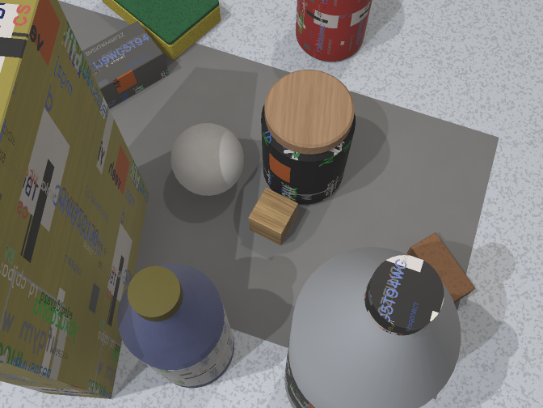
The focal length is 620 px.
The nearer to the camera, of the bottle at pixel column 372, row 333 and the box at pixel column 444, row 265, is the bottle.
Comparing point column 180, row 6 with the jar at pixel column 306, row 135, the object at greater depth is point column 180, row 6.
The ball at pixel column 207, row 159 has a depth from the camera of 54 centimetres.
